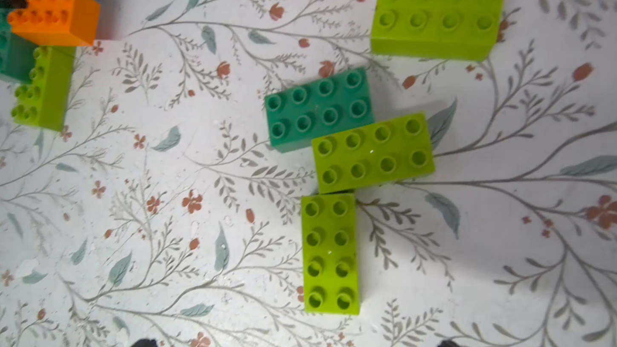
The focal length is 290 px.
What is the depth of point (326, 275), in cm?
16.4
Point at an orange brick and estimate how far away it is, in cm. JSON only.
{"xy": [56, 20], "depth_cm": 21.3}
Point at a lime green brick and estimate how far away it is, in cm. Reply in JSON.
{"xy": [435, 18], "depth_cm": 15.4}
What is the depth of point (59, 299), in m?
0.250
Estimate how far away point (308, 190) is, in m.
0.190
